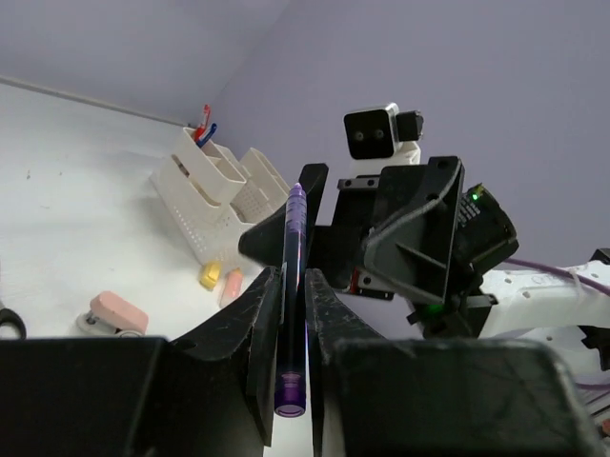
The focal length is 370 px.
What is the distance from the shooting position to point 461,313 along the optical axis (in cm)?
34.8

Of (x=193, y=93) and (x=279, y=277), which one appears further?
(x=193, y=93)

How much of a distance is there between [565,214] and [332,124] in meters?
0.49

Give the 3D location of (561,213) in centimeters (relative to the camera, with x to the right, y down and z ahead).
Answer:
(45.6, -3.6, 66.3)

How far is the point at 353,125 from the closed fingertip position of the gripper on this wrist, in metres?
0.20

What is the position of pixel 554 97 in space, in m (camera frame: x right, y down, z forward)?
(0.431, -0.239, 0.646)

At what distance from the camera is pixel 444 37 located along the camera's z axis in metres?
0.72

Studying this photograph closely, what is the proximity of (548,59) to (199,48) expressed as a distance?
677mm

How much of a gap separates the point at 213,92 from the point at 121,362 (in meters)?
1.00

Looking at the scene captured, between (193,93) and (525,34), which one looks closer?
(525,34)

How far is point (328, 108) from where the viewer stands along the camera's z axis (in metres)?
0.84

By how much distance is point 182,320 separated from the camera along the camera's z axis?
1.540 feet

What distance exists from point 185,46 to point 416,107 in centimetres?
49.1

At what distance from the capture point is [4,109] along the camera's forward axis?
50.2cm

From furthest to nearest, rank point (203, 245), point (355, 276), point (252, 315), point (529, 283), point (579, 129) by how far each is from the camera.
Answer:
point (579, 129) → point (203, 245) → point (529, 283) → point (355, 276) → point (252, 315)

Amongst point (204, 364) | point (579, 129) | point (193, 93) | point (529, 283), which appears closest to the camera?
point (204, 364)

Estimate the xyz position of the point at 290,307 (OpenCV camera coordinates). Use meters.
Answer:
(-0.006, 0.026, 0.129)

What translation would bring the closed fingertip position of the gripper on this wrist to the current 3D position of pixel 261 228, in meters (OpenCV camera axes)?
(-0.023, -0.019, 0.084)

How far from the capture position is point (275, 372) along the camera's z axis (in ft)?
0.37

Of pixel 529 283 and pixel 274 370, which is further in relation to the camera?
pixel 529 283

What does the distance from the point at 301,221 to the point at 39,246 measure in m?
0.37

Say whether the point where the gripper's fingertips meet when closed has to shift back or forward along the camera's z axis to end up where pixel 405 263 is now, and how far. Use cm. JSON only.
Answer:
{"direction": "forward", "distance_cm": 5.9}

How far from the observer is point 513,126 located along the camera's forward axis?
67.7 cm

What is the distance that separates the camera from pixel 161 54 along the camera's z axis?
74.8cm

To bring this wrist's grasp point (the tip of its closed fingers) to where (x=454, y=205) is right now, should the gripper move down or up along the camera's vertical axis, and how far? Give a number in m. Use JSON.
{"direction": "up", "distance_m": 0.035}

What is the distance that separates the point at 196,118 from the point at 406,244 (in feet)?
2.91

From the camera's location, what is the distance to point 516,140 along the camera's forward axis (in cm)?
67.7
